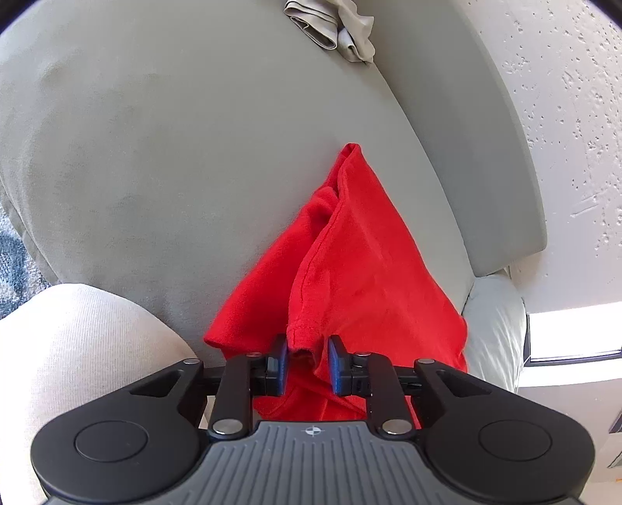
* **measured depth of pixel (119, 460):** 0.040 metres
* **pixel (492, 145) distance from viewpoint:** 0.522 metres
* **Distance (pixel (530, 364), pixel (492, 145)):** 1.221 metres
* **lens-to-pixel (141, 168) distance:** 0.129 metres
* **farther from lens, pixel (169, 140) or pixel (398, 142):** pixel (398, 142)
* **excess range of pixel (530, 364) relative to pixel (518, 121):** 0.641 metres
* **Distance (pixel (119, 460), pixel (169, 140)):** 0.161 metres
